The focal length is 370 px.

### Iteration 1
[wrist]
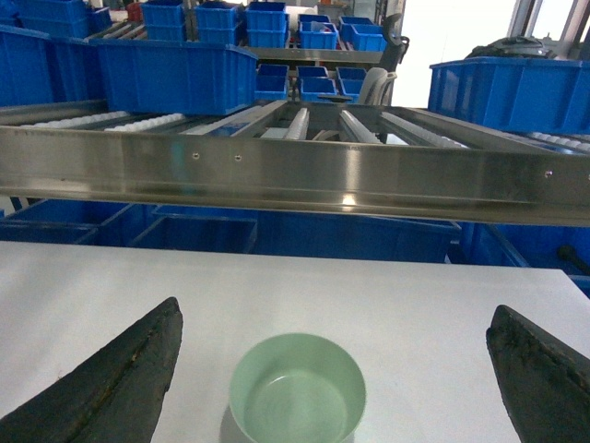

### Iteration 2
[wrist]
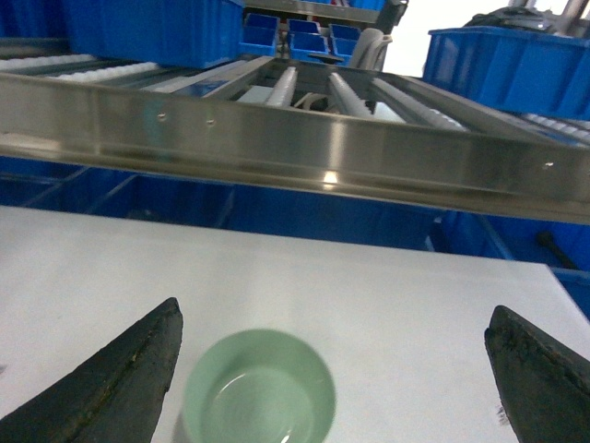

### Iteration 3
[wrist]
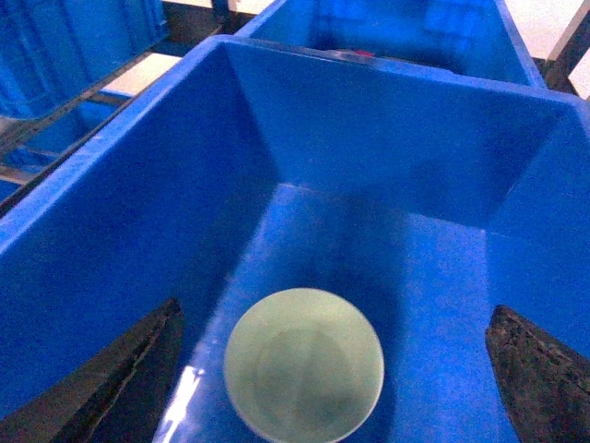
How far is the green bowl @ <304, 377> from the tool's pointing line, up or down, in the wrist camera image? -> Around 19.5 centimetres down, I think.
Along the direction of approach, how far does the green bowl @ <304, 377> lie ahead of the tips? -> Around 13.2 centimetres to go.
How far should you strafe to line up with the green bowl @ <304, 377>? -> It's 1.1 centimetres to the left.
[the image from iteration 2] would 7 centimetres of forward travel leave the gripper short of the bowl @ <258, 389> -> Yes
